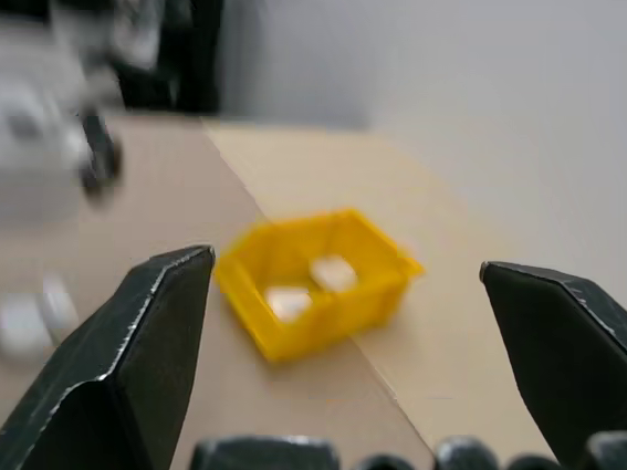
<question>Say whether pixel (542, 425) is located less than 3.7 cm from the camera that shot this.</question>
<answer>no</answer>
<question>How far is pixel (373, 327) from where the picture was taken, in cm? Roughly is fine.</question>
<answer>roughly 46 cm</answer>
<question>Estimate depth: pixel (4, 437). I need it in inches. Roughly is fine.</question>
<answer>roughly 2 in</answer>
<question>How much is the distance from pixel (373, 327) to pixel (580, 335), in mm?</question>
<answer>roughly 397 mm</answer>
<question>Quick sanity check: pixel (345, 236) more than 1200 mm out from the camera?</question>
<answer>no</answer>
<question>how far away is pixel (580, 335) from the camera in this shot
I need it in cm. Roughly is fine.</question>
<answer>roughly 7 cm</answer>
